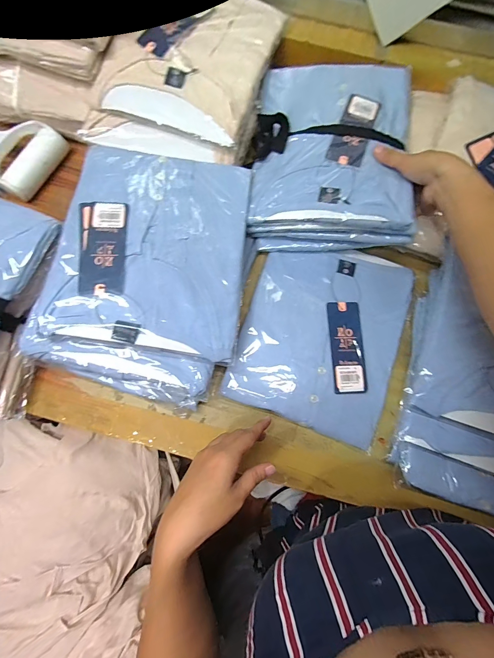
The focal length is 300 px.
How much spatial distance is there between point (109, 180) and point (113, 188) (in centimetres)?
1.4

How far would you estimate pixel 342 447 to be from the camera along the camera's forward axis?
1.258 ft

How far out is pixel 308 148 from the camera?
1.282ft

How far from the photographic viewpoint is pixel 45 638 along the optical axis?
0.501 m

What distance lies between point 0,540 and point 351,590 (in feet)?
1.977

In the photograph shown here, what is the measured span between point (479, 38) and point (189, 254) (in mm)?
560

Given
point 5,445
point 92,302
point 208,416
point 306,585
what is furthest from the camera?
point 5,445

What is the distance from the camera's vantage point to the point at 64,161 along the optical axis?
471mm

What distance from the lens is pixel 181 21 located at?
404 mm

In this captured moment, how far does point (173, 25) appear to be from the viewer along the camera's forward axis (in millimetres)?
400

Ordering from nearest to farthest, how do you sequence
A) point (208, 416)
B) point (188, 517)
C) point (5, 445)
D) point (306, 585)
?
point (306, 585), point (188, 517), point (208, 416), point (5, 445)

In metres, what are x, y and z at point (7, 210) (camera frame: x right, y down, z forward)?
(-0.283, -0.140, 0.349)

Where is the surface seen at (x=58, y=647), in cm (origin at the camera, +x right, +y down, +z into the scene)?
(-32.0, 54.1, 50.1)

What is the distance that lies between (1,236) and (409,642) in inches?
19.52

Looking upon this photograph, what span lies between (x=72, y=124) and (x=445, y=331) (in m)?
0.582

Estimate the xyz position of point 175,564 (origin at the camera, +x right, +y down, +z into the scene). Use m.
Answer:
(-0.059, 0.194, 0.243)

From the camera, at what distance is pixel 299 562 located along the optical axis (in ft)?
0.755

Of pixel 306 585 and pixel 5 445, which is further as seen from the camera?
pixel 5 445

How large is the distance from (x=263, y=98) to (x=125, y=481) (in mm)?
690

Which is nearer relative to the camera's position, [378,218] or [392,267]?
[378,218]

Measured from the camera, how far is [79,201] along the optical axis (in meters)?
0.352

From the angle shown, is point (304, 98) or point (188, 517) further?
point (304, 98)

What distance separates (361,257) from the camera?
1.405 ft
